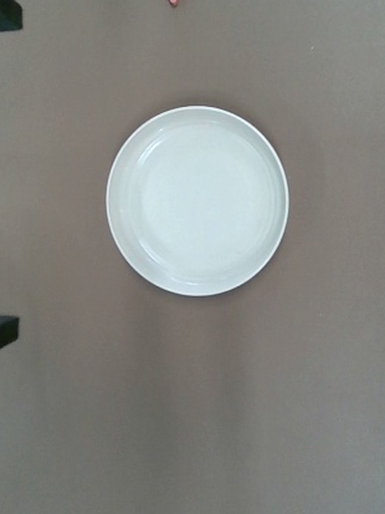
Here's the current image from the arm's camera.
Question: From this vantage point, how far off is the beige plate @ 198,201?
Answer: 0.520 m.

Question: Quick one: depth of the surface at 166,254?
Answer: 0.535 m.

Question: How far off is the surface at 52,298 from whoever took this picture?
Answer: 0.590 m.

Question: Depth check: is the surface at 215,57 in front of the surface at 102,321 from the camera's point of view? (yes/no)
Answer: Yes.

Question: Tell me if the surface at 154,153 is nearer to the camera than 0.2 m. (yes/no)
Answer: No.

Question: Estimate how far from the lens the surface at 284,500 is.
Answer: 0.539 m.

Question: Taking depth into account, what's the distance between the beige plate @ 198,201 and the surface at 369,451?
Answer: 0.309 m.

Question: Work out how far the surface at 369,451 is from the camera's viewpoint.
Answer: 0.507 m.

